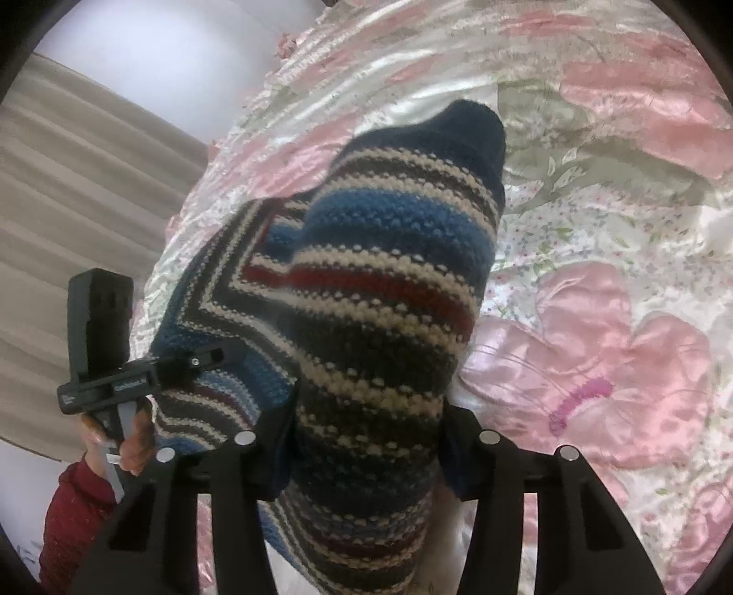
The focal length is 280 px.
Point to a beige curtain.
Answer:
(69,219)

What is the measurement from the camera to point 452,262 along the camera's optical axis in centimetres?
9.4

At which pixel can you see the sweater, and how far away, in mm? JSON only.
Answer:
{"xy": [380, 293], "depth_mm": 91}

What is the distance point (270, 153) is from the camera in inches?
15.46

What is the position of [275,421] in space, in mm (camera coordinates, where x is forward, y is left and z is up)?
(89, 31, -38)

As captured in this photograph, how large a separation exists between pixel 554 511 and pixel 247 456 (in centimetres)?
8.9

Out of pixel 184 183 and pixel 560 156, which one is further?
pixel 184 183

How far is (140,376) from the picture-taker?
0.422ft

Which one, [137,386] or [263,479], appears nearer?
[263,479]

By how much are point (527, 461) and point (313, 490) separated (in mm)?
74

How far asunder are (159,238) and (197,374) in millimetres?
1047

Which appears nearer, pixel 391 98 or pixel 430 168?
pixel 430 168

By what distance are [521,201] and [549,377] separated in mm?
122

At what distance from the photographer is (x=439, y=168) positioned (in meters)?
0.098

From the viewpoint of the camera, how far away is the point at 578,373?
119mm

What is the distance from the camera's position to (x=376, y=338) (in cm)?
8.9

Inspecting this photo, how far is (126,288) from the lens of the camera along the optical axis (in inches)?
7.67

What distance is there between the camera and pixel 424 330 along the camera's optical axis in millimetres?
90

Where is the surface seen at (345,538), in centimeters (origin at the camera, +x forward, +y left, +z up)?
(8.1, 0.8, -8.7)
